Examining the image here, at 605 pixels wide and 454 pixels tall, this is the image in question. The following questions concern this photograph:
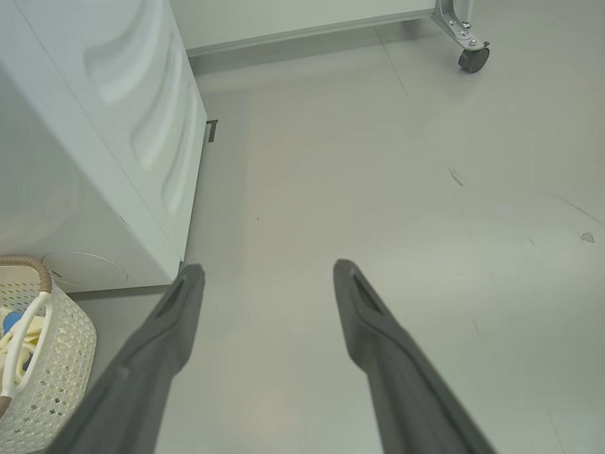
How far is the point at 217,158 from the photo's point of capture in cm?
66.7

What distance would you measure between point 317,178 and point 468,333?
1.108ft

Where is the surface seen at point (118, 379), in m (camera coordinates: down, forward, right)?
(0.032, 0.065, -0.039)

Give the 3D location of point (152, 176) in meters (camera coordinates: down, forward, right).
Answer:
(-0.067, 0.420, -0.199)

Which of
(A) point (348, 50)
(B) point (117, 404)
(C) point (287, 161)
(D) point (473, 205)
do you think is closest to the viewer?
(B) point (117, 404)

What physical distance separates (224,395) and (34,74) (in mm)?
382

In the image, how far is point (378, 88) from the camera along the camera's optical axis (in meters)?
0.765

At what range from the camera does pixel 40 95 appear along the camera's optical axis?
0.766ft

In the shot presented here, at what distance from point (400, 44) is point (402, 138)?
1.234ft

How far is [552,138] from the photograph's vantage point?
62.1 centimetres

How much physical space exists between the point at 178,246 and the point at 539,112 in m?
0.711

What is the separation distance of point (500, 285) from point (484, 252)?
0.053 m

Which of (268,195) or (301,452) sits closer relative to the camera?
(301,452)

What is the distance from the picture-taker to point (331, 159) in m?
0.638

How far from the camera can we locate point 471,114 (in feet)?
2.234

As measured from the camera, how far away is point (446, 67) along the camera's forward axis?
0.792 m

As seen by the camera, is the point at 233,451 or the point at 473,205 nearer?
the point at 233,451

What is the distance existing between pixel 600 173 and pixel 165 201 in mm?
686

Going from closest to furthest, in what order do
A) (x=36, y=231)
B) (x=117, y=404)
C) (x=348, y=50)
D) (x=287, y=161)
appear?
(x=117, y=404)
(x=36, y=231)
(x=287, y=161)
(x=348, y=50)

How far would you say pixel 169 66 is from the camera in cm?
51.1

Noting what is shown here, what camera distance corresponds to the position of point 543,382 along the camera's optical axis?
0.390 m

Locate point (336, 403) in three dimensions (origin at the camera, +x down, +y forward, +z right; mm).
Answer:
(206, 385, 39)

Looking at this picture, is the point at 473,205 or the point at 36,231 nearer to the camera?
the point at 36,231
